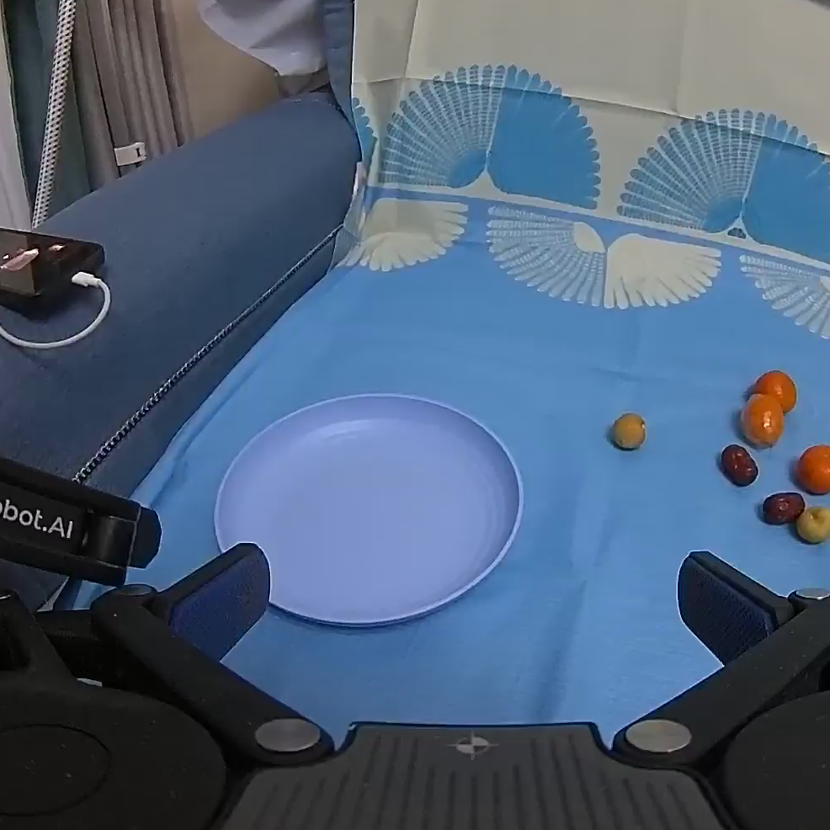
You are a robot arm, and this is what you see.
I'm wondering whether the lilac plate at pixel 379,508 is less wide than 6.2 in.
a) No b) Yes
a
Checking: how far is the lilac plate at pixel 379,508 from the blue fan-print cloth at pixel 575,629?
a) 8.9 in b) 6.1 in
b
